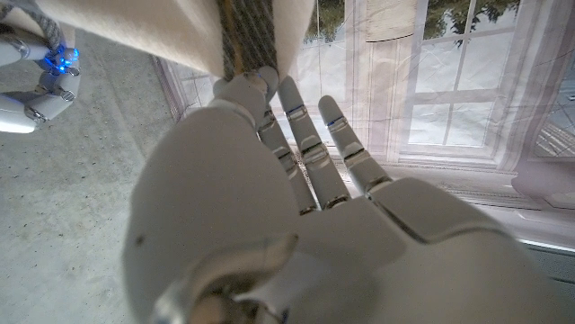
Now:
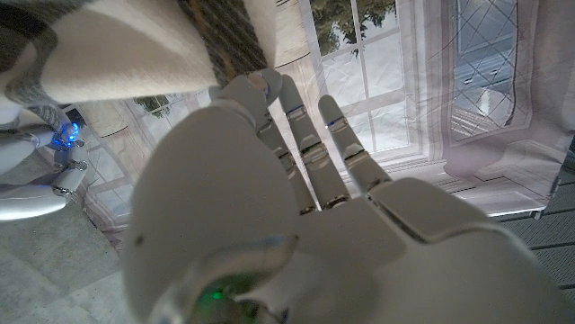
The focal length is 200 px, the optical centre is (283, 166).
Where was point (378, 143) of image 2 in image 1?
[450, 137]
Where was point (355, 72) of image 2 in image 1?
[451, 62]
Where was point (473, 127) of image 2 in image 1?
[562, 147]
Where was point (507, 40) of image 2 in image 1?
out of view
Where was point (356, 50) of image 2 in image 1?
[460, 41]
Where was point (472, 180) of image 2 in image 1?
[539, 202]
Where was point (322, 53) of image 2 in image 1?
[425, 37]
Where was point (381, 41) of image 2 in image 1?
[490, 37]
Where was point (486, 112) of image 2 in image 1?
out of view
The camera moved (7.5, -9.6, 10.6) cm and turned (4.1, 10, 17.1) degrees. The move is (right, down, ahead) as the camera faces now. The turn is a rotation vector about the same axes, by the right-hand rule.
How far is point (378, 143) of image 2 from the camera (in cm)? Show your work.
Same point in image 1: (450, 137)
Lens distortion: small
Without the rotation = (450, 137) rotated by (-4.1, -10, -17.1) degrees = (385, 117)
Shift in y = 117 − 143 = -26 px
Pixels from centre = 117 − 166 = -49 px
Depth = (focal length × move down − pixels from centre × move ahead) ÷ shift = (200 × (-9.6) − (-49) × 10.6) ÷ (-26) = (-1920 − (-519.4)) ÷ (-26) = -1400.6 ÷ (-26) = 53.9 cm
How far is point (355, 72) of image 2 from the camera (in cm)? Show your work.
Same point in image 1: (451, 62)
Lens distortion: small, but non-square pixels can throw off triangulation
Depth by eye ≈ 47.3 cm
